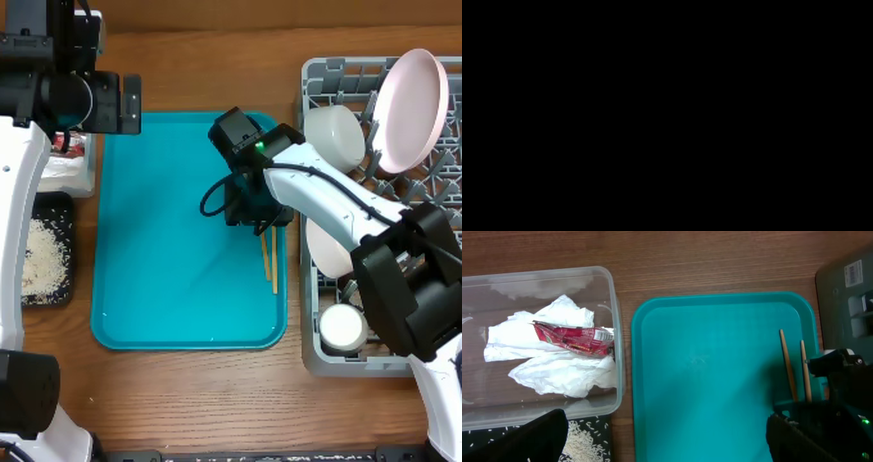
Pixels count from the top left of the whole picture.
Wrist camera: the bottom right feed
Query: I need the distance from the fingertips to the red wrapper at (572,339). Use m.
Result: 0.271 m
